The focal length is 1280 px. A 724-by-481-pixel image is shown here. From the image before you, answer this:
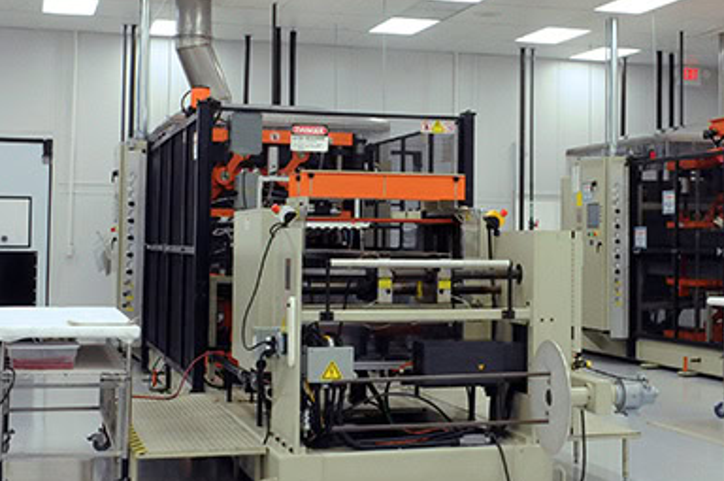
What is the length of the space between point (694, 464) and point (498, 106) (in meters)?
9.71

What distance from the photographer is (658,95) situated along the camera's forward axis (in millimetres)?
15093

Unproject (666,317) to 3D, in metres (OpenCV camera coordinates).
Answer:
(2.86, 0.73, 11.92)

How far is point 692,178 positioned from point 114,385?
6510mm

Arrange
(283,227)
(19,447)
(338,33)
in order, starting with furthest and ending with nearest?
(338,33), (19,447), (283,227)

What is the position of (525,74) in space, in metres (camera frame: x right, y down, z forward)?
(2.06, -2.09, 16.03)

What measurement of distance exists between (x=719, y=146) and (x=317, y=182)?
5.92 m

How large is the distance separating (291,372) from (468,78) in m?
10.8

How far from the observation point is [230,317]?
26.4 ft

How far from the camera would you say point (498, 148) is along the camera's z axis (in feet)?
53.0

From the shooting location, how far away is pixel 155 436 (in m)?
6.10

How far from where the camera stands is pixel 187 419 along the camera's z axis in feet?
21.7

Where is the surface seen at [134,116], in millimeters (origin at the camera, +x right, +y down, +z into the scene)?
(-2160, -1205, 12621)

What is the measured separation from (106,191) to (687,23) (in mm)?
6831

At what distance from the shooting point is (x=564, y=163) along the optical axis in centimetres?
1625

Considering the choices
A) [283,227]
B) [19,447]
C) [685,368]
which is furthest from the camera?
[685,368]

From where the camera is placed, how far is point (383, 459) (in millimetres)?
5689

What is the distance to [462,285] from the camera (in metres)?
6.68

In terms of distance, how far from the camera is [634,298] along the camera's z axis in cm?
1222

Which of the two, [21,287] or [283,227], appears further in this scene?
[21,287]

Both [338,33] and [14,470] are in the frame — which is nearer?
[14,470]

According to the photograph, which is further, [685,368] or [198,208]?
[685,368]

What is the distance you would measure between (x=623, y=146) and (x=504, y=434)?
790 cm
